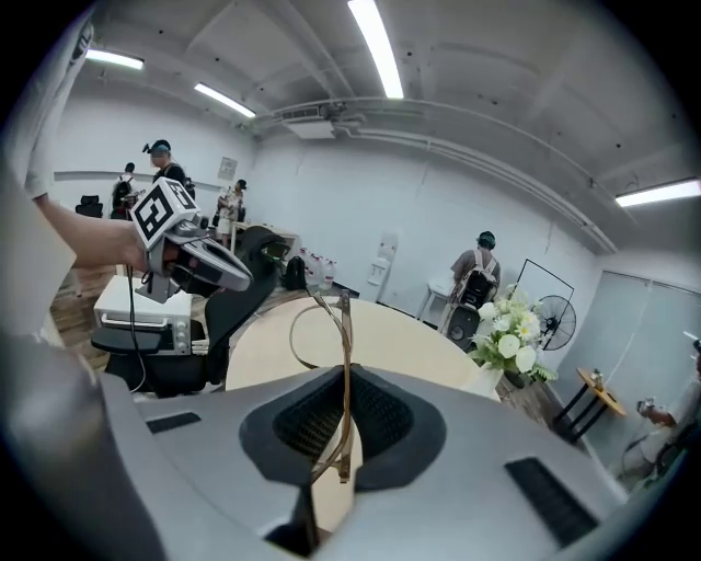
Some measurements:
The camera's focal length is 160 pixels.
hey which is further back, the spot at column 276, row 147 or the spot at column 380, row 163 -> the spot at column 276, row 147
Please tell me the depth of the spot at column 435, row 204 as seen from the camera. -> 7.7 feet
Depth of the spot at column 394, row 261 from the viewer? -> 9.1 feet
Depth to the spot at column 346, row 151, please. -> 8.7 feet
